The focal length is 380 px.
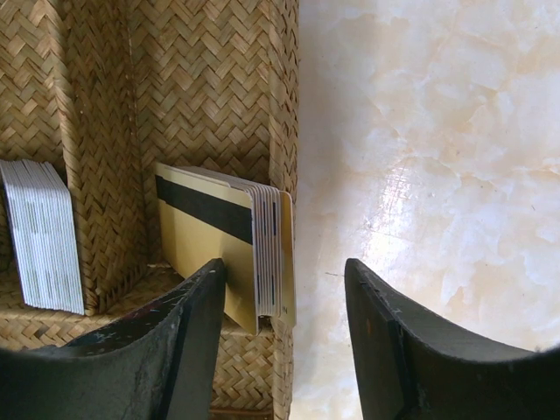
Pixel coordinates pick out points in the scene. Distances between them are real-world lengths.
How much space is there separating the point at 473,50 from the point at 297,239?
5.19 inches

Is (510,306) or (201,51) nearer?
(201,51)

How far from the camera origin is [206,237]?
15.7cm

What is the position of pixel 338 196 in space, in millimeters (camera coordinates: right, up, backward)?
(32, 7, -206)

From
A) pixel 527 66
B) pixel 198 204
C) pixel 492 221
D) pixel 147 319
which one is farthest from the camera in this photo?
pixel 492 221

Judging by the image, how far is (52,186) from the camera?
0.504 ft

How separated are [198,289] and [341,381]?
0.170m

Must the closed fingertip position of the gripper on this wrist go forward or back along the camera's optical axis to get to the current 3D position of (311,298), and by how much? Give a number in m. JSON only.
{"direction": "forward", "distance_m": 0.076}

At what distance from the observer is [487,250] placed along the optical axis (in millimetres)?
207

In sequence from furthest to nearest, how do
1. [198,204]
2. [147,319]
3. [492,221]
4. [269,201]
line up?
[492,221], [198,204], [269,201], [147,319]

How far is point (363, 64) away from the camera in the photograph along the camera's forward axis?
188 millimetres

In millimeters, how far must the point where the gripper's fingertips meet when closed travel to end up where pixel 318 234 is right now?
68

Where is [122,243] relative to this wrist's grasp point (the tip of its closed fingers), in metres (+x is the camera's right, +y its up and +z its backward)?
(-0.076, 0.006, -0.031)

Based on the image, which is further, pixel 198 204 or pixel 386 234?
pixel 386 234

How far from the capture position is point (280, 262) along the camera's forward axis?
0.437ft

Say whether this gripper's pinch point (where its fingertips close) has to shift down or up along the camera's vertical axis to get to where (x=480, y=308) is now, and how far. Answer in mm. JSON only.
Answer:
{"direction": "down", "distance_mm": 36}

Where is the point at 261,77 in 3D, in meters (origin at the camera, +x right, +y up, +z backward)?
(-0.009, 0.067, -0.191)

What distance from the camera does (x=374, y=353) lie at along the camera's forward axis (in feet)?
0.296

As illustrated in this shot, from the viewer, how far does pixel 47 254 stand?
0.155 m

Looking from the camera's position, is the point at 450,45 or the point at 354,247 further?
the point at 354,247

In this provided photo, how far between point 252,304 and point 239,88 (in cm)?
11.2

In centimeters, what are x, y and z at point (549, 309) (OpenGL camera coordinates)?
(15.8, -5.8, -21.2)

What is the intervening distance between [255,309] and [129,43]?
14.6cm

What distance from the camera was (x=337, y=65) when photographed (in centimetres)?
18.9

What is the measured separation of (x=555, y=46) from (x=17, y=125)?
0.278 meters

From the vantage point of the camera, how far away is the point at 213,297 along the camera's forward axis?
0.387 ft

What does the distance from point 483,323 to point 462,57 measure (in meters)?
0.151
